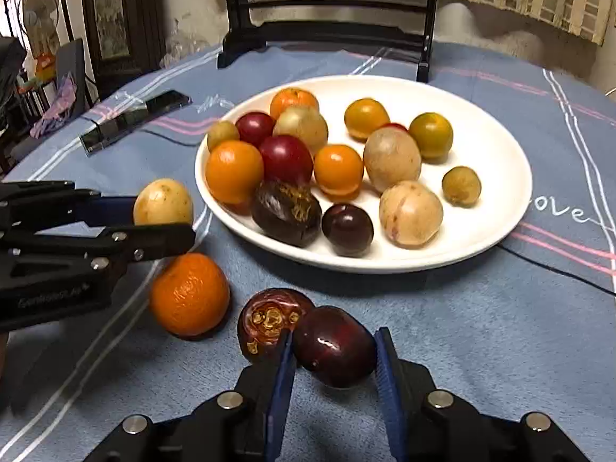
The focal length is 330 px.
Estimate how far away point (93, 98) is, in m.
1.528
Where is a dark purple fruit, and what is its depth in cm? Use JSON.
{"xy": [348, 225], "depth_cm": 17.3}
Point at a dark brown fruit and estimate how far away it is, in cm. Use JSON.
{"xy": [333, 345], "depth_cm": 10.1}
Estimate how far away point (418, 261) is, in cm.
15.4
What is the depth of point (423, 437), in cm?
6.8
